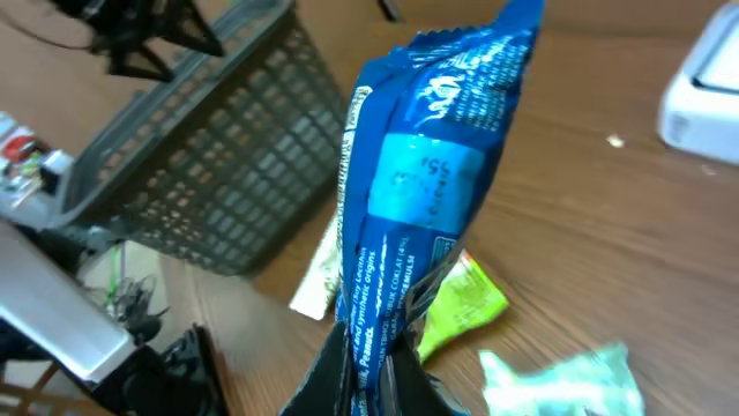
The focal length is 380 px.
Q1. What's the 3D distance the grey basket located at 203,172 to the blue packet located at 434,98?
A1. 0.486 metres

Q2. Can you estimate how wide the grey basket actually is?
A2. 0.350 metres

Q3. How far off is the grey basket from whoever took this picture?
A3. 0.497 metres

